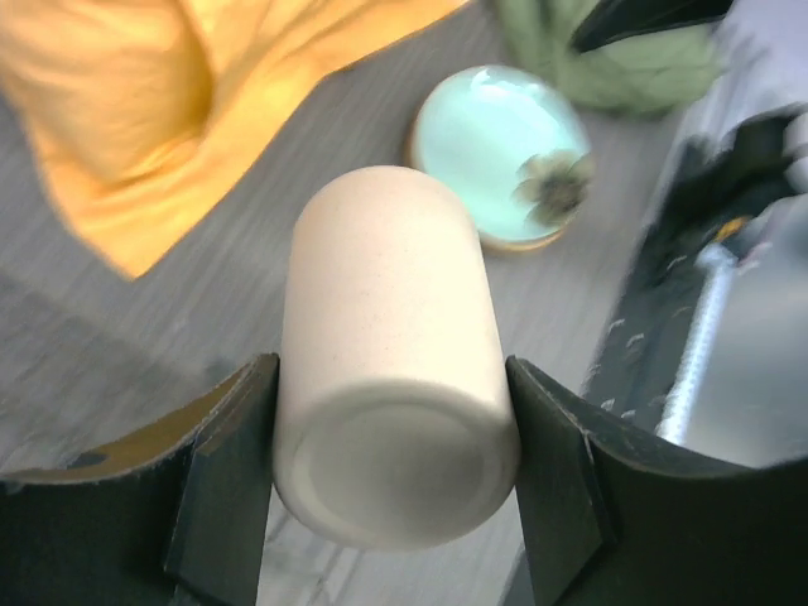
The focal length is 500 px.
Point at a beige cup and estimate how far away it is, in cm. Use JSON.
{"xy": [397, 438], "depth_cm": 11.3}
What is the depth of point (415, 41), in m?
0.55
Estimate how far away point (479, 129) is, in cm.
52.7
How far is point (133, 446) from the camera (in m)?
0.08
